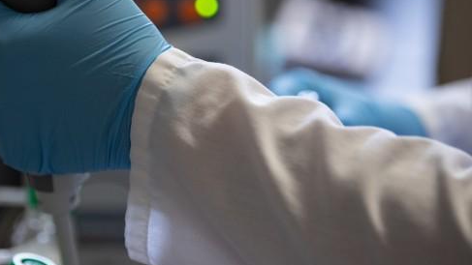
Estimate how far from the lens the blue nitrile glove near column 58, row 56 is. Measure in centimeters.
80.8
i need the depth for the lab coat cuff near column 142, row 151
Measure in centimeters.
81.3
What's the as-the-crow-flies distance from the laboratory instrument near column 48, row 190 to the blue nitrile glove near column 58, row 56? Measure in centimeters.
8.6
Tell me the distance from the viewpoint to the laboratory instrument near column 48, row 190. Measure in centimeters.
85.0
